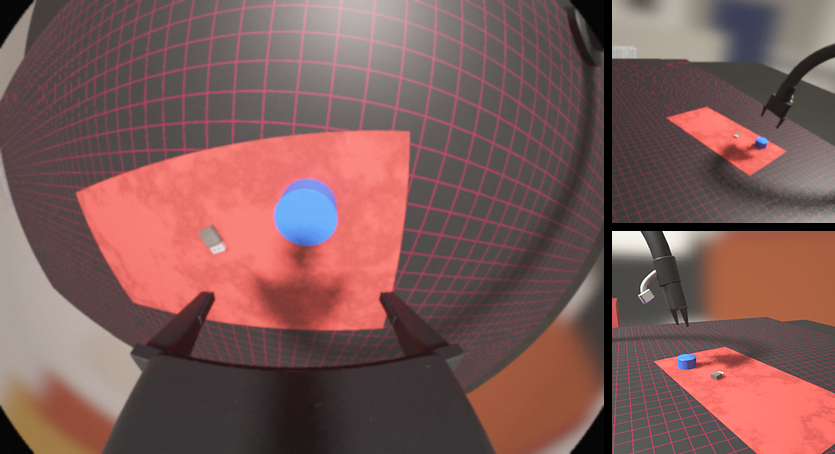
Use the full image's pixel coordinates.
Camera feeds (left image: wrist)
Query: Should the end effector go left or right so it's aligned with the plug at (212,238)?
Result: I'm going with left.
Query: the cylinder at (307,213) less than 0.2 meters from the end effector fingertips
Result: yep
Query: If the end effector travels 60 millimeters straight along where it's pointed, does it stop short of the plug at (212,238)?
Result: yep
